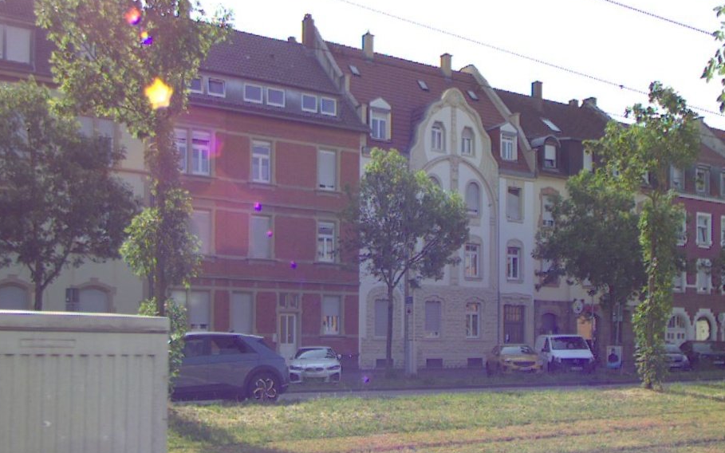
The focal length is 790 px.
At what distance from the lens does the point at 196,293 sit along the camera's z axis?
35722mm

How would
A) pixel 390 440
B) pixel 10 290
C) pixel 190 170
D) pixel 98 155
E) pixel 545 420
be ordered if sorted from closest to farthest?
pixel 390 440 < pixel 545 420 < pixel 98 155 < pixel 10 290 < pixel 190 170

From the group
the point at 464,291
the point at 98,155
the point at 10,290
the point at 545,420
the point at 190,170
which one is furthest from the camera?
the point at 464,291

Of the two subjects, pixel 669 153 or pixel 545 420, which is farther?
pixel 669 153

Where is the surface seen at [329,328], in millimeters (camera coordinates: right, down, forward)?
(-1671, 4965, 39209)

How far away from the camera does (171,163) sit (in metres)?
13.8

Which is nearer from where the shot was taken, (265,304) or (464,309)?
(265,304)

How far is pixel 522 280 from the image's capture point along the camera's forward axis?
46.6 m

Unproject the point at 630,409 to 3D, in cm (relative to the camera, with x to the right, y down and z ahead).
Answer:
(516, 340, 1505)

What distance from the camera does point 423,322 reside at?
42577 millimetres

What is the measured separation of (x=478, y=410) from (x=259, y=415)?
13.6 feet

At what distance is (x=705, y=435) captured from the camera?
11.6 metres

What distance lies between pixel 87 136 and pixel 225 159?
472 inches

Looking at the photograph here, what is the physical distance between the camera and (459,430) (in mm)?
11902

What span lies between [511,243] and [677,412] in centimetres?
3241

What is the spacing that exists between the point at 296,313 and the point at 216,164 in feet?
25.7

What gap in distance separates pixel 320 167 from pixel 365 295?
6.68 m

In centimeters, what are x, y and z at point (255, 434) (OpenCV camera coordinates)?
(-158, 293, 1128)

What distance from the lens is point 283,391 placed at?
16.1 meters

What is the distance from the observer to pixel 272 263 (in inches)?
1494

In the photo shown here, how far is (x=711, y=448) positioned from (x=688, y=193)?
4927 centimetres

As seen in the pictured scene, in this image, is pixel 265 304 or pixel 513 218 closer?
pixel 265 304

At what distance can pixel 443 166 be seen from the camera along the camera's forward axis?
4421cm
